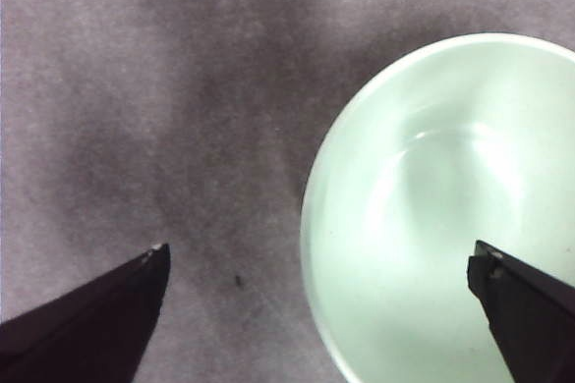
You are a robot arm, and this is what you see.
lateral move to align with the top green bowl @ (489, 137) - right by 74 millimeters
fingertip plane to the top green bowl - 75 millimeters
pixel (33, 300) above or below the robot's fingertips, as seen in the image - below
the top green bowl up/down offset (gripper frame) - up by 15 millimeters
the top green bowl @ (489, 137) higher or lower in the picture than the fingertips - higher
